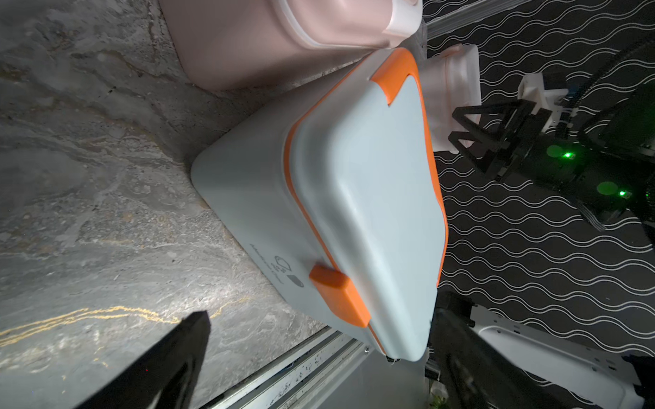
<question>Need depth of pixel (400, 189) from the camera. Tell me briefly.</question>
<answer>The camera is 16.0 cm from pixel (400, 189).</answer>
<question>depth from camera for pixel (147, 61)
Tell me briefly.</question>
<answer>Close to 17.0 cm.</answer>
<question>Seen from the camera, which is farther off, pixel (279, 372) or pixel (77, 313)? Tell me briefly.</question>
<answer>Pixel (279, 372), I'd say.</answer>
<question>dist pixel (444, 14) to pixel (147, 61)? Tell me briefly.</question>
<answer>They're about 88.0 cm apart.</answer>
<question>What depth would a depth sensor at the camera report for pixel (444, 14)? Tell me briefly.</question>
<answer>72.6 cm or so.</answer>
<question>Distance from pixel (77, 313) to pixel (279, 372)? Tell me briefly.</question>
<answer>Straight line: 21.1 cm.</answer>
<question>Quick one: depth of pixel (296, 384)? Tell me briefly.</question>
<answer>Approximately 31.2 cm.</answer>
<question>Checking: how far is pixel (553, 238) from my camera right now? Tell me briefly.</question>
<answer>60.0 cm.</answer>
